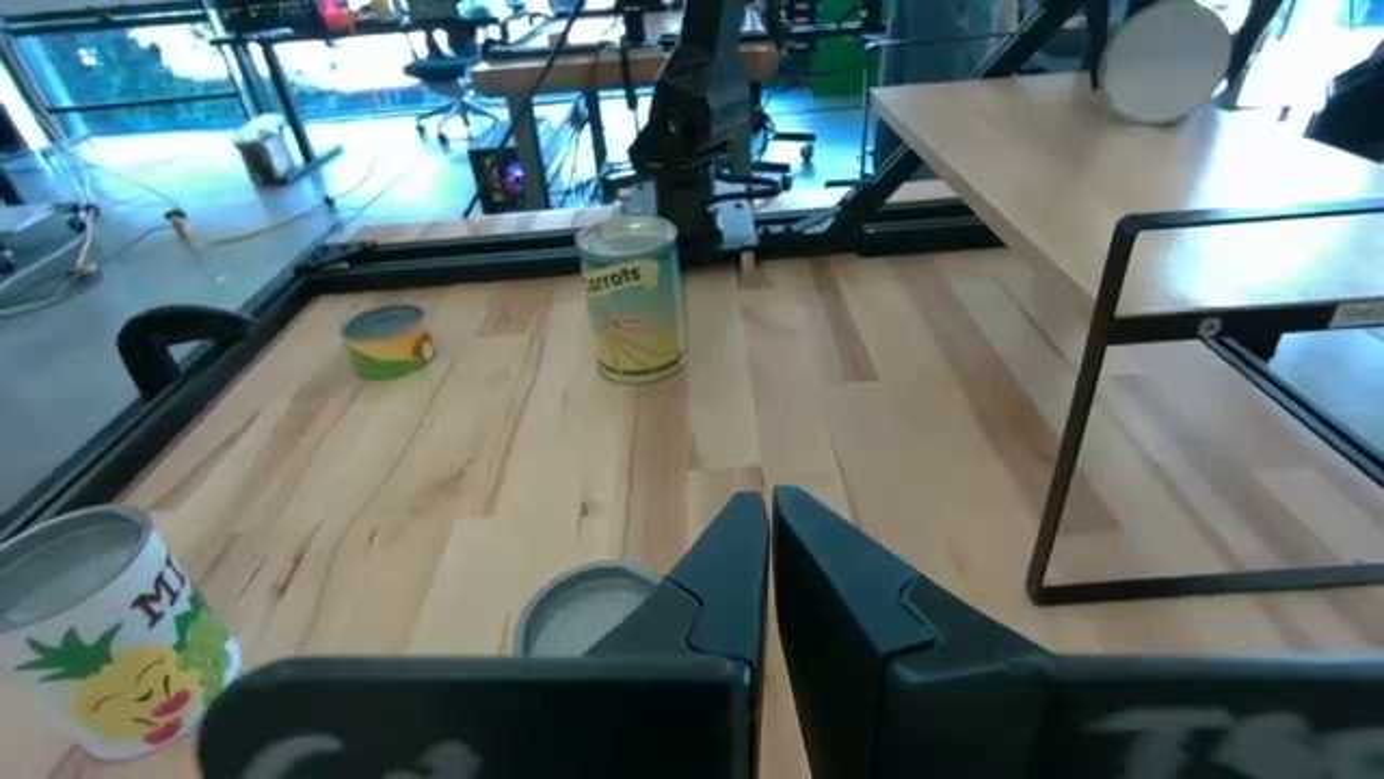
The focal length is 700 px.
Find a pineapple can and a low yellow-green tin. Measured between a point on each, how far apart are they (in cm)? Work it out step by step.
Pineapple can: at (98, 630), depth: about 25.7 cm
Low yellow-green tin: at (386, 340), depth: about 51.6 cm
Gap in the image plane: about 12.8 cm
Depth gap = 51.6 - 25.7 = 25.9 cm
Distance = sqrt(gap in the image plane^2 + depth gap^2) = sqrt(12.8^2 + 25.9^2) = 28.9 cm
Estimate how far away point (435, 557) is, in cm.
37.1
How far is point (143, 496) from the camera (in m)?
0.43
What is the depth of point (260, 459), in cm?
45.1
